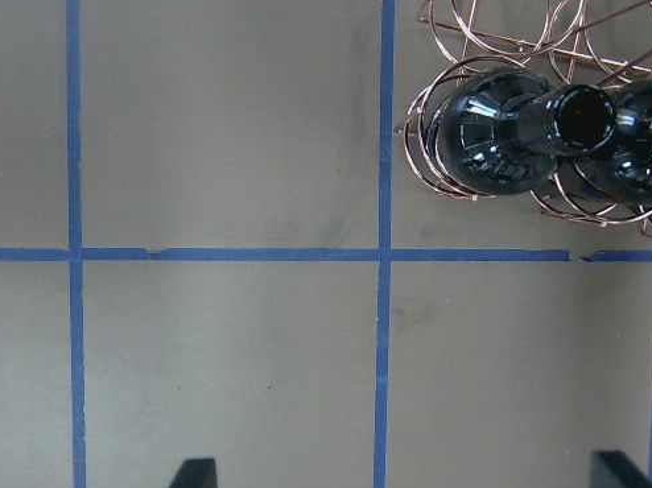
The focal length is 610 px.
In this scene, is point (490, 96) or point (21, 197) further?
point (21, 197)

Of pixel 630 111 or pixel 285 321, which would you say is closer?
pixel 630 111

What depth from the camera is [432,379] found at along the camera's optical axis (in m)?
0.503

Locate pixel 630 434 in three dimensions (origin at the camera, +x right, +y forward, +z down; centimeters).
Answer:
(26.0, 50.9, 16.3)

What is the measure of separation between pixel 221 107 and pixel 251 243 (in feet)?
0.359

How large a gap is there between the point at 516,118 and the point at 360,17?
22.8 cm

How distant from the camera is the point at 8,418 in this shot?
504 mm

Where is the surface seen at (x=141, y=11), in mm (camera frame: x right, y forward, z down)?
(-142, 476, -180)

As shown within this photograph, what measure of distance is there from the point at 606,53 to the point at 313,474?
1.378 feet

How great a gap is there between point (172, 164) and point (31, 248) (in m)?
0.129

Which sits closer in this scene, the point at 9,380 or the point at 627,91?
the point at 627,91

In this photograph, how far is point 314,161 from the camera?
0.487 meters

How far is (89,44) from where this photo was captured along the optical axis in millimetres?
478

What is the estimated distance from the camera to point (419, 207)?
1.609 ft

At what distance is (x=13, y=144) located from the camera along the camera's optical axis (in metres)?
0.485

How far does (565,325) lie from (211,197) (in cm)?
30.9

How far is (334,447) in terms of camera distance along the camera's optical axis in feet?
1.666

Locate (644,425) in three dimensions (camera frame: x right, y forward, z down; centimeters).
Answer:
(27.2, 50.8, 15.5)

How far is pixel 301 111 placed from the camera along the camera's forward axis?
1.585 ft

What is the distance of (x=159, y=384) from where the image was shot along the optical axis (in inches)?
19.77

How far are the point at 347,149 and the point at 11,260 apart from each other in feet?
0.915
